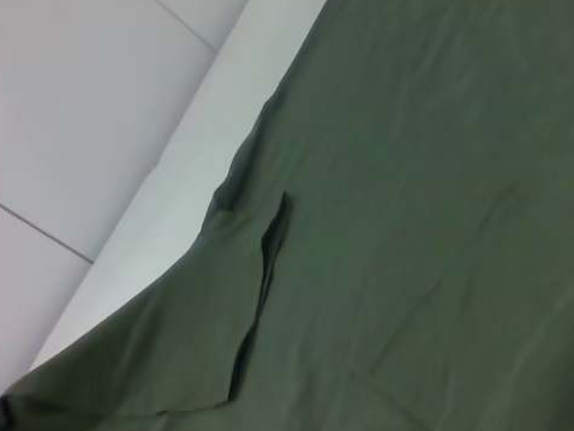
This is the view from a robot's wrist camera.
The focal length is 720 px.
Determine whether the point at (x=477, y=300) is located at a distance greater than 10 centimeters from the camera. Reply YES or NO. YES
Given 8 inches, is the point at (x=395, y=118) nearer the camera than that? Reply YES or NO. NO
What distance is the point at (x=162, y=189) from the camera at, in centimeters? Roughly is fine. 92
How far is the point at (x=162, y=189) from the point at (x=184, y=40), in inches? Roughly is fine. 12
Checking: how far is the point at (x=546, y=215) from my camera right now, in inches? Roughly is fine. 13
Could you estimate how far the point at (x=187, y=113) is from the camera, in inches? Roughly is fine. 41
